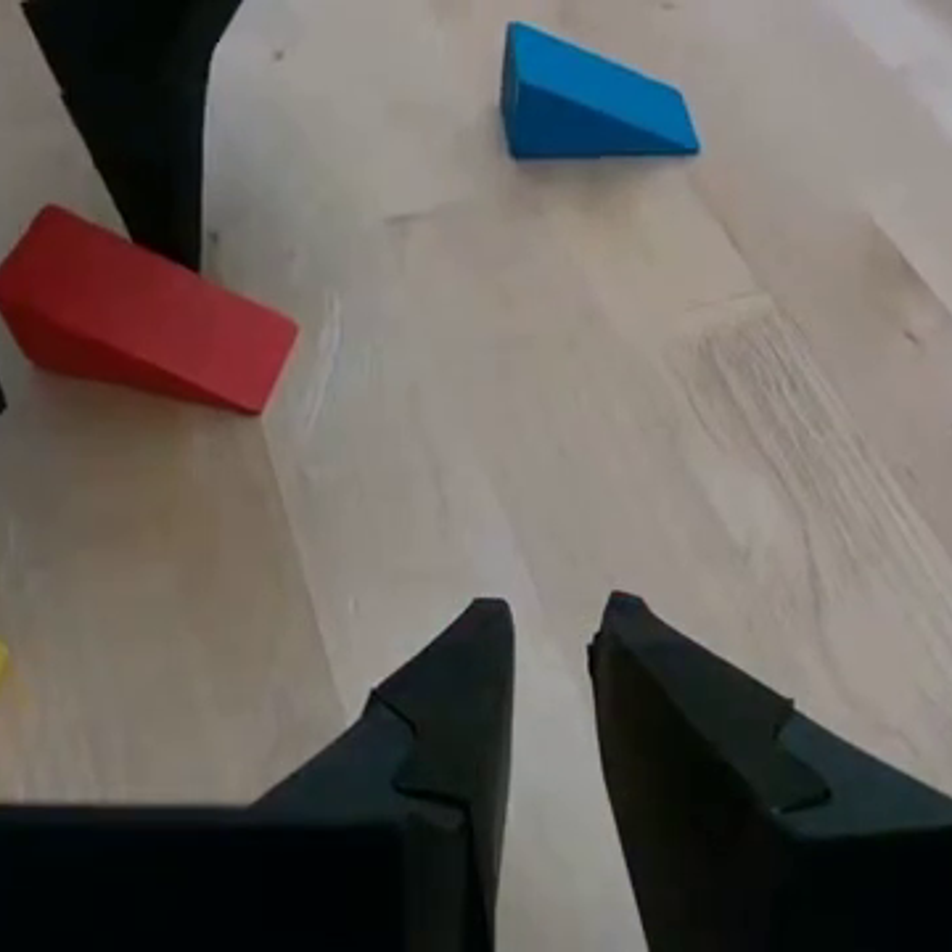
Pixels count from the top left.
Which way would a fan aimed from the red block near 117,318 at the blue block near 588,109 push the air, left or right as seen by the camera? right
Would swinging the camera right bring the red block near 117,318 closer to the middle of the image? no
If you rotated this photo by 180 degrees, would the blue block near 588,109 be the higher of the two, compared with the red block near 117,318? no
